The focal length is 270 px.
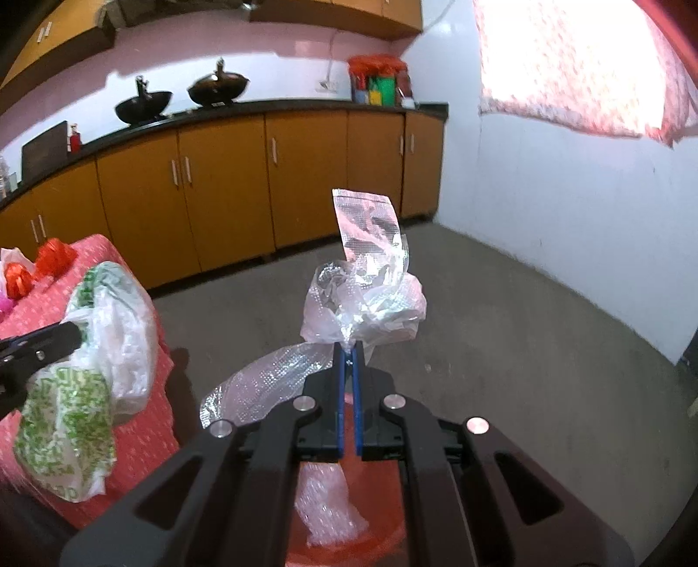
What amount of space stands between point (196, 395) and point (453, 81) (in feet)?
6.915

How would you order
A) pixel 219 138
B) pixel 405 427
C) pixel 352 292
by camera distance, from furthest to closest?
1. pixel 219 138
2. pixel 352 292
3. pixel 405 427

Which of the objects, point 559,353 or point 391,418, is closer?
point 391,418

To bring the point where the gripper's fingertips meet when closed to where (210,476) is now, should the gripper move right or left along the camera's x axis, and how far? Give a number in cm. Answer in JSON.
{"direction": "left", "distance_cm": 3.4}

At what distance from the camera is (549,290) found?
3.647ft

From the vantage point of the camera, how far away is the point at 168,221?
0.937 m

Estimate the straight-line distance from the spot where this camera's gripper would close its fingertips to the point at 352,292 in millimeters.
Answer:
33

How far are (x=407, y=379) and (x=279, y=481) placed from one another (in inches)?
29.67

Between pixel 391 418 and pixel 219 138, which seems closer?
pixel 391 418

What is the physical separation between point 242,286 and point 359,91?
1491mm

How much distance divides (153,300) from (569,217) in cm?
215.4

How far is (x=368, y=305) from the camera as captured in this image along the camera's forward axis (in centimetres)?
13.1

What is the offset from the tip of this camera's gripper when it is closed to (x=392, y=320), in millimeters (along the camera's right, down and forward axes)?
(21, -19, 0)

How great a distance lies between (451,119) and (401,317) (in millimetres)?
1828

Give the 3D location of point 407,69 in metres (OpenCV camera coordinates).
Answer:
(0.450, -1.623, 1.504)

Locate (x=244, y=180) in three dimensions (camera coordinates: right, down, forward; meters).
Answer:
(-0.454, -0.457, 1.057)

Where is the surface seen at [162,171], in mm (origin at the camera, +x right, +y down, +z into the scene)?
(-755, -461, 826)

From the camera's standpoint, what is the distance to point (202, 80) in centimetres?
87.5

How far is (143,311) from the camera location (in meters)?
0.131

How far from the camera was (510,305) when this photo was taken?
1.017 m

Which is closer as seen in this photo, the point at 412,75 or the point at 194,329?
the point at 194,329

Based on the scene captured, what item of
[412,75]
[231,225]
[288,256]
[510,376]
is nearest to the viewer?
[510,376]

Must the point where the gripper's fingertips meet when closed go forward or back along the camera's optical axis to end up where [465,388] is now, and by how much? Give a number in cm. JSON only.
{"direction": "forward", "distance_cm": 56.5}

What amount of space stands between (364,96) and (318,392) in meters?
1.926

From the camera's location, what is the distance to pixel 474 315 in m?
0.975

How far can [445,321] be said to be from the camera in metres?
0.955

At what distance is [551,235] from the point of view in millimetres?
1150
